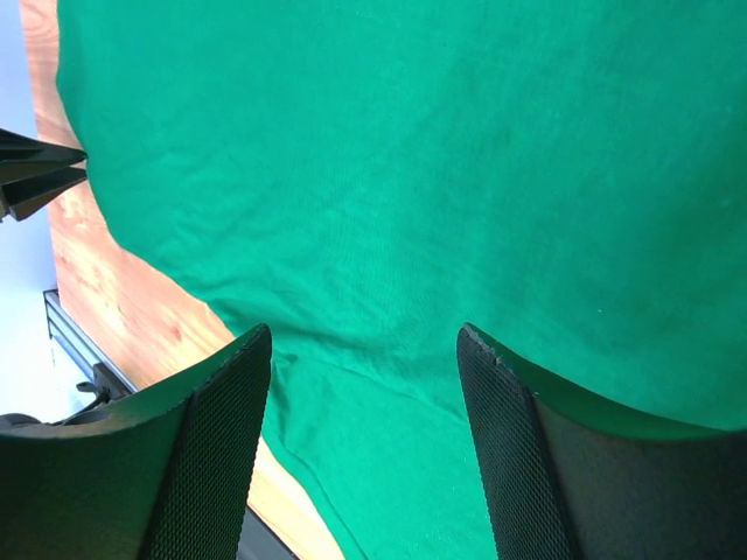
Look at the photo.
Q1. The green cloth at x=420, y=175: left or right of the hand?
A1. right

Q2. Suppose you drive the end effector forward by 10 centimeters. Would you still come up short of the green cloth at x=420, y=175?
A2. no

